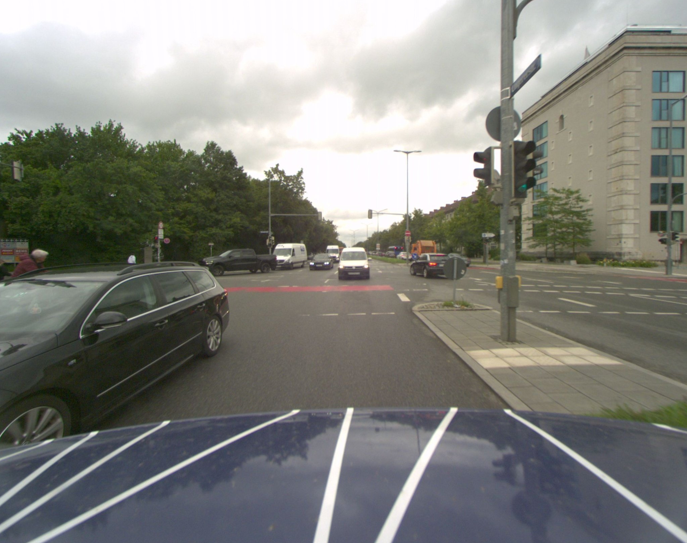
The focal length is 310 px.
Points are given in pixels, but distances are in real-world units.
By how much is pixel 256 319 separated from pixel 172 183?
37.8 m

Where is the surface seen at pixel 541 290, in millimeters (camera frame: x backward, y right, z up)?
(-13323, 8701, -833)

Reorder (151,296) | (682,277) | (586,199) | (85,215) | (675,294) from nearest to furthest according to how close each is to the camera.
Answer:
(151,296), (675,294), (682,277), (85,215), (586,199)

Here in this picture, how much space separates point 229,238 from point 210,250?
14.3ft

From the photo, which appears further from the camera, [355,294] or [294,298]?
[355,294]

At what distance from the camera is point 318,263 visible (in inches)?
1037

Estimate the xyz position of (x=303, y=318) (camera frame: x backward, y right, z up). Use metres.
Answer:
(-8.02, -1.02, -1.20)

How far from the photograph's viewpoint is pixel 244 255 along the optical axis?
2479cm

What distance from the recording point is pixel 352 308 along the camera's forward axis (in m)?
9.34

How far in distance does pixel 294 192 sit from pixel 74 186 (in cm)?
2353

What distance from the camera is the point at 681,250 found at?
31276mm

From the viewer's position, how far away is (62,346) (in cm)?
260

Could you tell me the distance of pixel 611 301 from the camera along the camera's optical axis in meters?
10.6

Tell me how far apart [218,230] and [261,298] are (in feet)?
93.1

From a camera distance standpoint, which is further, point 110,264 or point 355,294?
point 110,264

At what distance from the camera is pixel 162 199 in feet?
108

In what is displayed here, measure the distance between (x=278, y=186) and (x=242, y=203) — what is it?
5572 mm

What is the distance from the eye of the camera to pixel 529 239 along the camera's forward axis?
126 feet

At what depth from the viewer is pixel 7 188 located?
999 inches

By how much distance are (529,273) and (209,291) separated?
2758cm

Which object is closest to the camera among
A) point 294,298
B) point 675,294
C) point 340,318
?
point 340,318

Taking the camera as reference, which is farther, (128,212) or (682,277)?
(128,212)

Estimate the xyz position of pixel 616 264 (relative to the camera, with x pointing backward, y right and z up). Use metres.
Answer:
(-28.06, 25.57, 0.61)
